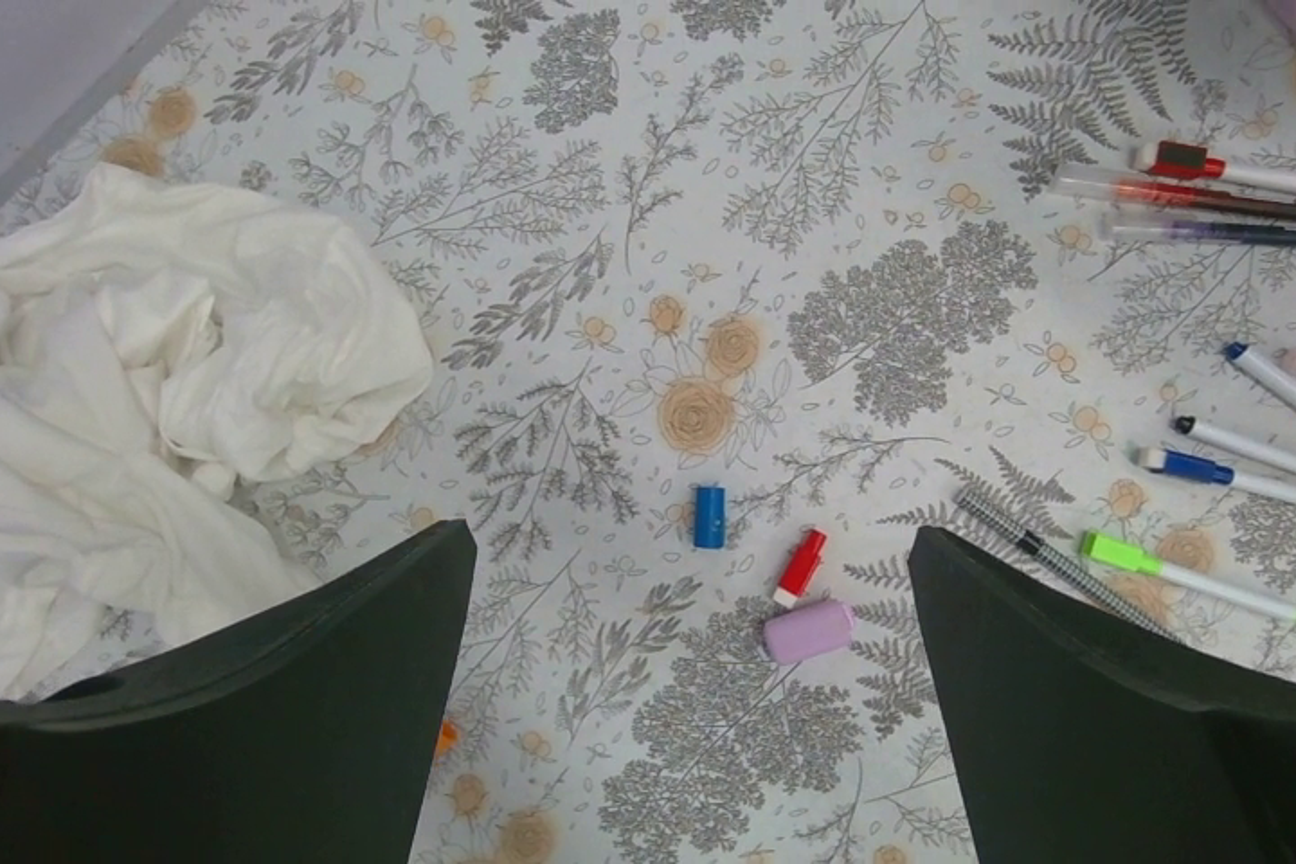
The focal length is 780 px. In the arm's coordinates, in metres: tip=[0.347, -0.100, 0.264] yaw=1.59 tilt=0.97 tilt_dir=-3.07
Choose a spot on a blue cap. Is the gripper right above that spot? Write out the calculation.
Blue cap: pixel (710, 522)
Going straight down, the gripper lands at: (735, 523)
Offset right in the image ≈ -0.012 m
Offset up in the image ≈ 0.000 m
Image right, in the arm's axes = (cos(yaw), sin(yaw)) = (cos(1.59), sin(1.59)) = (-0.019, 1.000)
Image up, in the arm's axes = (-sin(yaw), cos(yaw)) = (-1.000, -0.019)
Move = offset right × image right + offset up × image up = -0.012 × (-0.019, 1.000) + 0.000 × (-1.000, -0.019) = (0.000, -0.012) m
Goal = tip + move = (0.347, -0.100) + (0.000, -0.012) = (0.347, -0.112) m
Distance to move = √(0.000² + (-0.012)²) = 0.012 m
Lined up (within 0.02 m)? 0.012 < 0.02, so yes
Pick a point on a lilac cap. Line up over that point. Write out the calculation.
Lilac cap: pixel (810, 630)
Going straight down, the gripper lands at: (735, 523)
Offset right in the image ≈ 0.038 m
Offset up in the image ≈ -0.052 m
Image right, in the arm's axes = (cos(yaw), sin(yaw)) = (cos(1.59), sin(1.59)) = (-0.019, 1.000)
Image up, in the arm's axes = (-sin(yaw), cos(yaw)) = (-1.000, -0.019)
Move = offset right × image right + offset up × image up = 0.038 × (-0.019, 1.000) + (-0.052) × (-1.000, -0.019) = (0.051, 0.039) m
Goal = tip + move = (0.347, -0.100) + (0.051, 0.039) = (0.398, -0.061) m
Distance to move = √(0.051² + 0.039²) = 0.064 m
Lined up before the move (within 0.02 m)? 0.064 ≥ 0.02, so no
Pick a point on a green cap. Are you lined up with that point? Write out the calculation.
Green cap: pixel (1102, 548)
Going straight down, the gripper lands at: (735, 523)
Offset right in the image ≈ 0.179 m
Offset up in the image ≈ -0.011 m
Image right, in the arm's axes = (cos(yaw), sin(yaw)) = (cos(1.59), sin(1.59)) = (-0.019, 1.000)
Image up, in the arm's axes = (-sin(yaw), cos(yaw)) = (-1.000, -0.019)
Move = offset right × image right + offset up × image up = 0.179 × (-0.019, 1.000) + (-0.011) × (-1.000, -0.019) = (0.008, 0.179) m
Goal = tip + move = (0.347, -0.100) + (0.008, 0.179) = (0.355, 0.079) m
Distance to move = √(0.008² + 0.179²) = 0.179 m
Lined up (within 0.02 m)? 0.179 ≥ 0.02, so no
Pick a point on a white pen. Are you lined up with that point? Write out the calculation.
White pen: pixel (1170, 463)
Going straight down, the gripper lands at: (735, 523)
Offset right in the image ≈ 0.213 m
Offset up in the image ≈ 0.030 m
Image right, in the arm's axes = (cos(yaw), sin(yaw)) = (cos(1.59), sin(1.59)) = (-0.019, 1.000)
Image up, in the arm's axes = (-sin(yaw), cos(yaw)) = (-1.000, -0.019)
Move = offset right × image right + offset up × image up = 0.213 × (-0.019, 1.000) + 0.030 × (-1.000, -0.019) = (-0.034, 0.212) m
Goal = tip + move = (0.347, -0.100) + (-0.034, 0.212) = (0.313, 0.112) m
Distance to move = √((-0.034)² + 0.212²) = 0.215 m
Lined up (within 0.02 m)? 0.215 ≥ 0.02, so no
